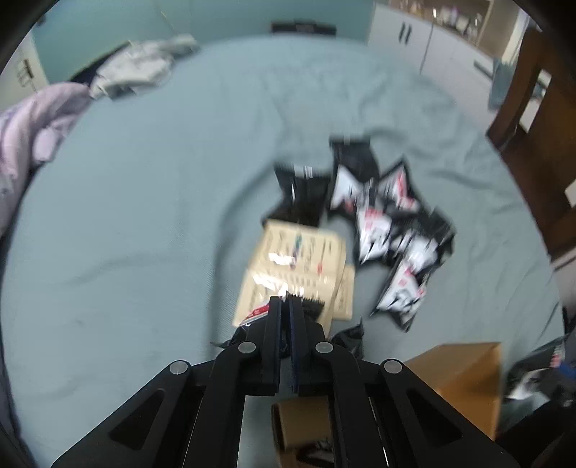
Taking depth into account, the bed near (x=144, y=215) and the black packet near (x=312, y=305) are 191 mm apart.
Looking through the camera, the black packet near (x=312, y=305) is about 159 mm away.
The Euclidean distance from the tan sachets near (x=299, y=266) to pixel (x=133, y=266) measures 159 mm.
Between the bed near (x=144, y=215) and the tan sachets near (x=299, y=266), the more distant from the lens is the bed.
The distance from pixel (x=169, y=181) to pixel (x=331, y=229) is 185 mm.
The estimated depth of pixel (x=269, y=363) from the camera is 72 mm.
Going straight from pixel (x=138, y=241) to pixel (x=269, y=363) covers 191 mm.
